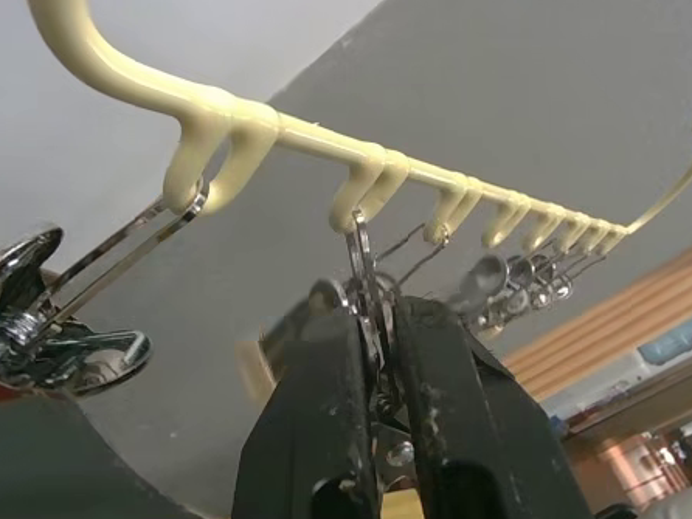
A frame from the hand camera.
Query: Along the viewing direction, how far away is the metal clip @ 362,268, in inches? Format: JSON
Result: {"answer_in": 4.7}
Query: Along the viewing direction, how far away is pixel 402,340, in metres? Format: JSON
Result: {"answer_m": 0.085}
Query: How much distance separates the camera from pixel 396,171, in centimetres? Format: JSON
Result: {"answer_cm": 12.0}
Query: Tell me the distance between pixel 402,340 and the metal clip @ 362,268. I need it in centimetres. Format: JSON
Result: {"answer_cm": 3.6}
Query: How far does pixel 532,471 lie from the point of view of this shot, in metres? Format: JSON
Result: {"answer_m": 0.064}
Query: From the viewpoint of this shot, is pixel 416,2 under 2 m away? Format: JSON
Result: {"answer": true}
